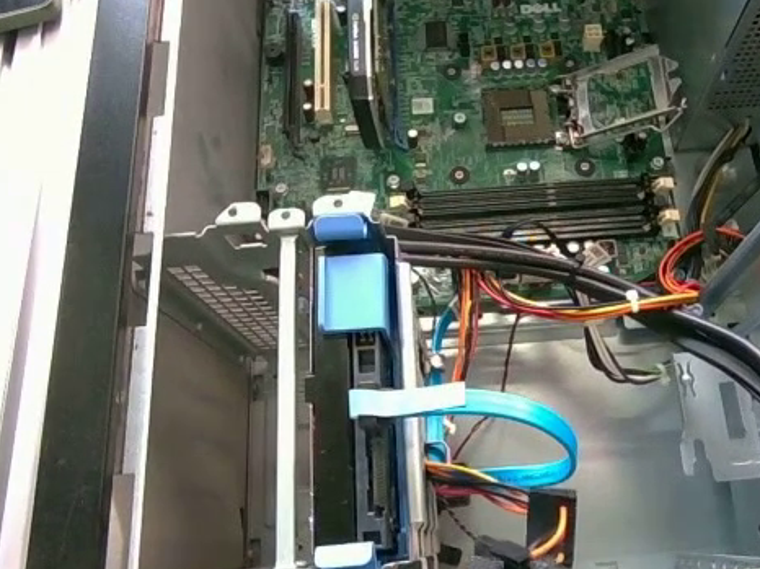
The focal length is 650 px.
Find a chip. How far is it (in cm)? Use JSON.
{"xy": [516, 114], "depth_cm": 39.4}
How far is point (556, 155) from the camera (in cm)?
38.7
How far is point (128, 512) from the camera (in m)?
0.180
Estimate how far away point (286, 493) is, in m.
0.195
